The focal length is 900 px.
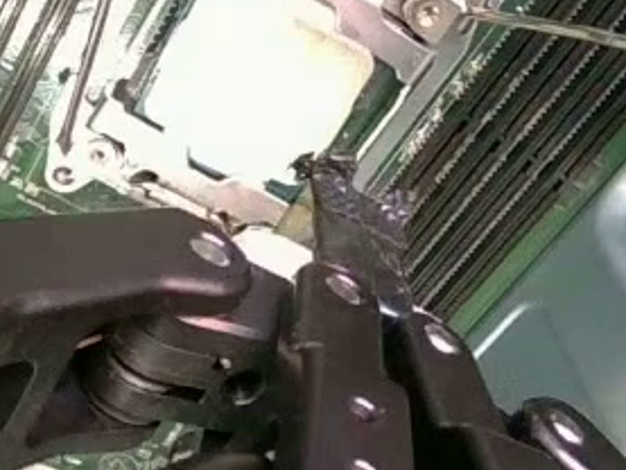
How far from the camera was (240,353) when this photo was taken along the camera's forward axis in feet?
0.365

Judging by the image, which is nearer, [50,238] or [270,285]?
[50,238]

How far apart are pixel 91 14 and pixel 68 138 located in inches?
1.18

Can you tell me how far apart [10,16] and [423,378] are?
13.7 cm

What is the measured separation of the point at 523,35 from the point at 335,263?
0.104 m

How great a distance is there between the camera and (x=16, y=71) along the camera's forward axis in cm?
20.7

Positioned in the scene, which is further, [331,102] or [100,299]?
[331,102]

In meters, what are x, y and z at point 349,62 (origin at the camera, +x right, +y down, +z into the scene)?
(0.008, -0.039, 0.207)

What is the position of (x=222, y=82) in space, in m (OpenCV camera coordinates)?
(-0.021, -0.035, 0.206)

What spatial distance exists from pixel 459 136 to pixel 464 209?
22 mm

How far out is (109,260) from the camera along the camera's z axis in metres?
0.099

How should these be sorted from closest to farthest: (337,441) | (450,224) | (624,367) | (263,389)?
(337,441)
(263,389)
(624,367)
(450,224)

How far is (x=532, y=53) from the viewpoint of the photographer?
215mm

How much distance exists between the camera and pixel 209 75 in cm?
20.5

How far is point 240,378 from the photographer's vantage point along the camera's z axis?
11.5 centimetres

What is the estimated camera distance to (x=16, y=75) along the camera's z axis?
0.207 meters

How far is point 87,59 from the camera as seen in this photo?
20.7 cm

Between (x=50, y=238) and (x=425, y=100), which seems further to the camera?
(x=425, y=100)

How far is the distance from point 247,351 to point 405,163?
125 mm

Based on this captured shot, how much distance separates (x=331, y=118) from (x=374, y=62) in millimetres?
16

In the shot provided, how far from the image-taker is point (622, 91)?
0.221 m

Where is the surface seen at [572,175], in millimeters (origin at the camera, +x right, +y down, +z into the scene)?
(65, -15, 230)

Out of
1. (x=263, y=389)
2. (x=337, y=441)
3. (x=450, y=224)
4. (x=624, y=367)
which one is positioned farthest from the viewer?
(x=450, y=224)
